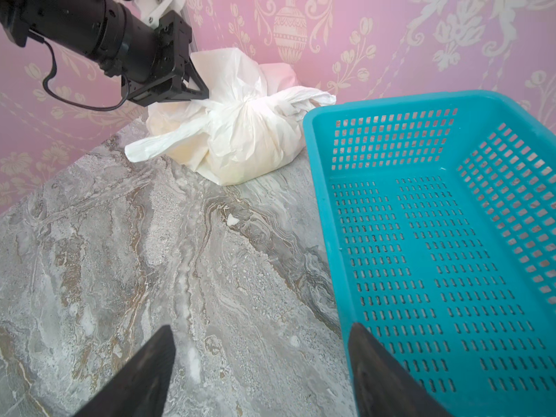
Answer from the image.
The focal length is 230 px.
pixel <177, 88> depth from viewpoint	11.2 inches
closer one (pixel <422, 199>, pixel <533, 348>)	pixel <533, 348>
distance camera to pixel <345, 393>	9.6 inches
pixel <278, 303> depth estimate	11.5 inches
pixel <320, 234> camera depth	13.7 inches
pixel <123, 109> distance from viewpoint	22.2 inches
